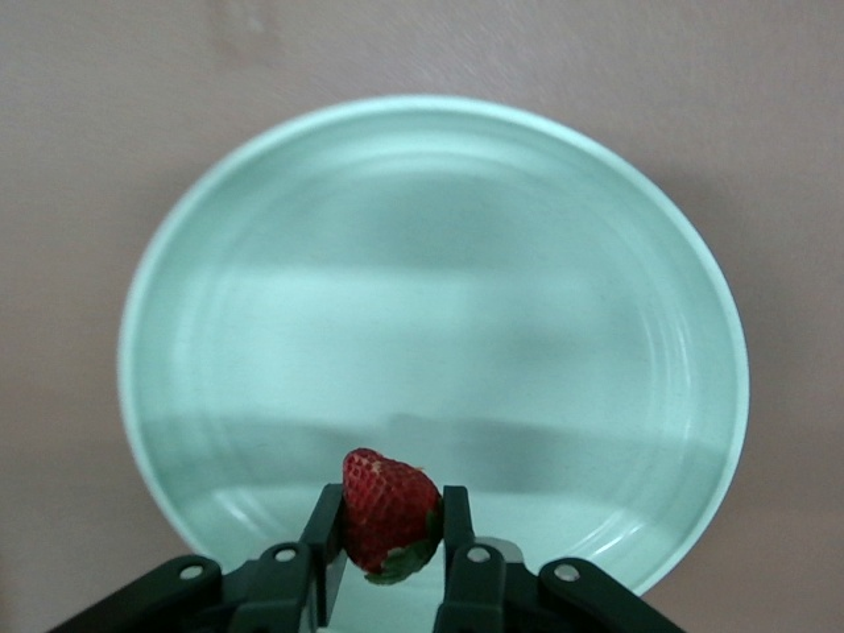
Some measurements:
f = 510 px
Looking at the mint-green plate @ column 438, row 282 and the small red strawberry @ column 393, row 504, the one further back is the mint-green plate.
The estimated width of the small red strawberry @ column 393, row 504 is 1.1in.
